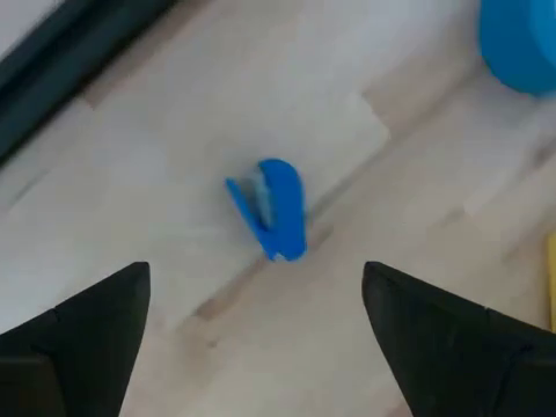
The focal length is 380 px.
Horizontal alignment with the loose roll at x=538, y=48 requires moving which way, left or right? -> right
What move do the gripper fingers need, in their own frame, to reach the small blue stapler remover at x=269, y=209? -> right by 0.006 meters, then up by 0.009 meters, then forward by 0.035 meters
Should the arm shift up or down, in the image from its camera, to be aimed at the loose roll at x=538, y=48? -> up
